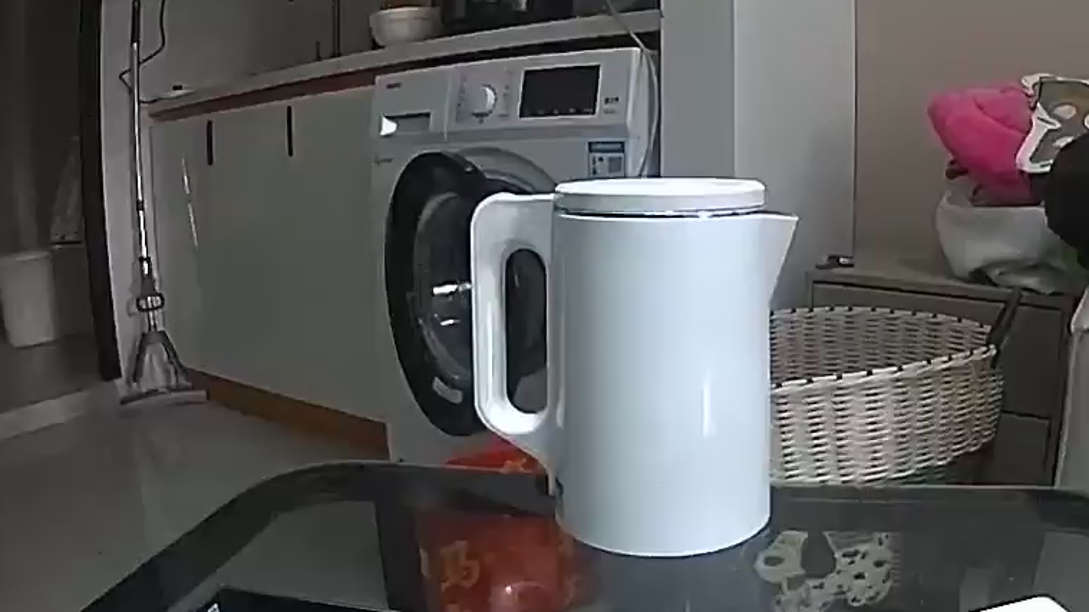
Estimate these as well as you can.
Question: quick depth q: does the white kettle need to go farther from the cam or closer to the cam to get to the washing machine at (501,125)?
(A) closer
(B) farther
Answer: (B) farther

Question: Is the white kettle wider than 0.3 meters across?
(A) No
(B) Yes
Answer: (A) No

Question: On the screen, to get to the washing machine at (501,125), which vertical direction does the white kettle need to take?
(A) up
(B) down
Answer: (A) up

